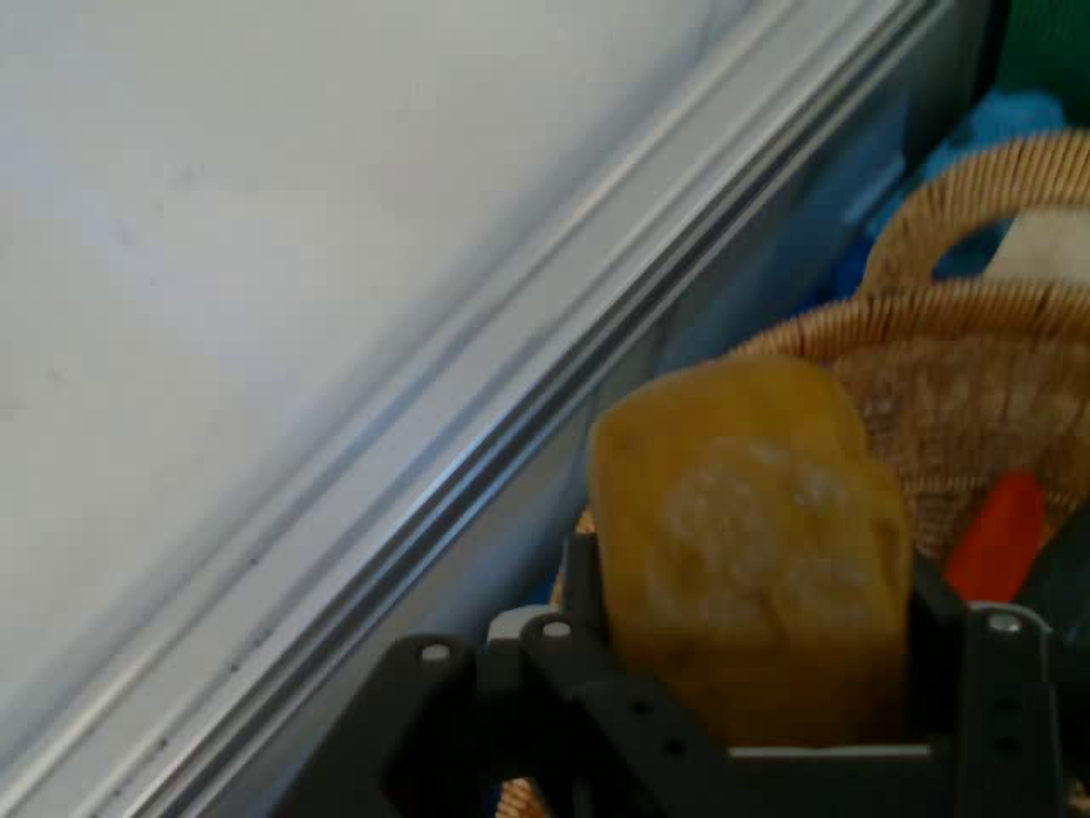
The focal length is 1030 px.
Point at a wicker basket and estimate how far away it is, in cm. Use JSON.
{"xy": [966, 374], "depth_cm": 35.9}
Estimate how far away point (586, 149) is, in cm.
53.2
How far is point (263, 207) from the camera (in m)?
0.42
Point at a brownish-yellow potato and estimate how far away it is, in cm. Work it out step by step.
Position in the image: (755, 544)
Edge pixels: (603, 566), (909, 541)
Size in the image = √((909 - 603)² + (566 - 541)²) = 307 px
Physical size ≈ 4.3 cm
Depth = focal length × physical size / size in the image = 1030 × 4.3 / 307 = 14.4 cm
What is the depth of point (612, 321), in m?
0.48
